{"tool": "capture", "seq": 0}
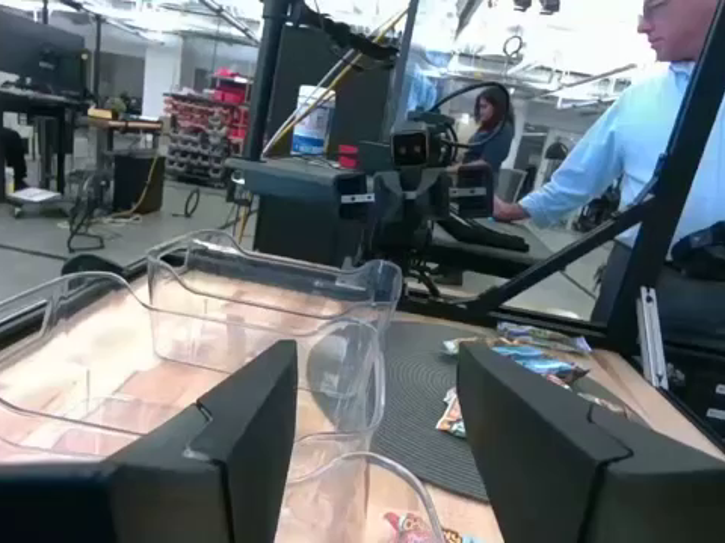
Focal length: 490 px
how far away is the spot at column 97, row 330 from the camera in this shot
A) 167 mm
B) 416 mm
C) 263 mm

B)

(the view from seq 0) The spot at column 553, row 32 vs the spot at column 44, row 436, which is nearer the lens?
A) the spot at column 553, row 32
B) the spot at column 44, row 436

B)

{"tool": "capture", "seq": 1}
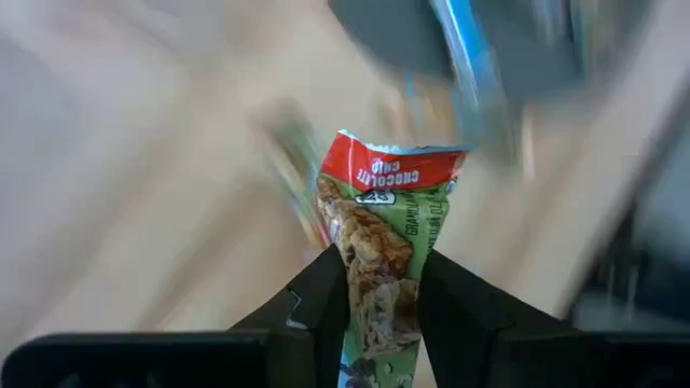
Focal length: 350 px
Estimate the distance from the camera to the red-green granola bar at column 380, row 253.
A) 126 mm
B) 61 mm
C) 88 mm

C)

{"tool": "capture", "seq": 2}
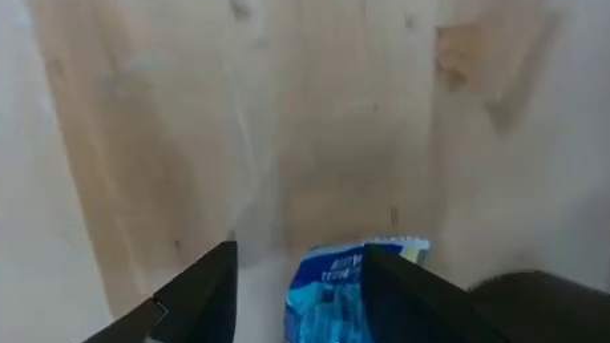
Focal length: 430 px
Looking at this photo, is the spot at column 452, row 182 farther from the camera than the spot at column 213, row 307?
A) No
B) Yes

B)

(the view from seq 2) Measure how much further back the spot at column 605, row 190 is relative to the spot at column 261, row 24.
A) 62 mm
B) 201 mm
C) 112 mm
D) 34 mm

A)

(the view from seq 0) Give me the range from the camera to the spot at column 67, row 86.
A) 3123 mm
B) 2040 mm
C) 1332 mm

A)

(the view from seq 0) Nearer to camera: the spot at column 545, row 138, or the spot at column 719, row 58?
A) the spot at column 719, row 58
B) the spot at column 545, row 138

A)

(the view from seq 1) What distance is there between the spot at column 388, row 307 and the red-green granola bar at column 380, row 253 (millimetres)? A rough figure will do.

16 mm

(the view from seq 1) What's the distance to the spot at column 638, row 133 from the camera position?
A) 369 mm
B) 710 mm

A)

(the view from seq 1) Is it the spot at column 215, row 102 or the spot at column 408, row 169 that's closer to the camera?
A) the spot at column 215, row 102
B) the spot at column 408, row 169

B)

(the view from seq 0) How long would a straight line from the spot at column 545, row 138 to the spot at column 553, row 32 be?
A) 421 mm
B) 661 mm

B)

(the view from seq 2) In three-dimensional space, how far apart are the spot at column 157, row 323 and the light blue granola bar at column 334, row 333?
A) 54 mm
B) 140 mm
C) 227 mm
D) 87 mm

A)

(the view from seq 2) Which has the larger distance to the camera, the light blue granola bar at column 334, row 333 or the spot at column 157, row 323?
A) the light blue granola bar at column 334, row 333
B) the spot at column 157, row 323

A)

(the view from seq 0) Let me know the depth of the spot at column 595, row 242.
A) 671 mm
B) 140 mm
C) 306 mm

A)

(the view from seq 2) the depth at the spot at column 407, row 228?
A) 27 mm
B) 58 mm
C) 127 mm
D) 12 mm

C)

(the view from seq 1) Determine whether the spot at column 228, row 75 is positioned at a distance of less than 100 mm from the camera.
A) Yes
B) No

B)

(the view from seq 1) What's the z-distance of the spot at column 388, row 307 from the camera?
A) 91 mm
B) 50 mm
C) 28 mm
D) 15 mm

A)

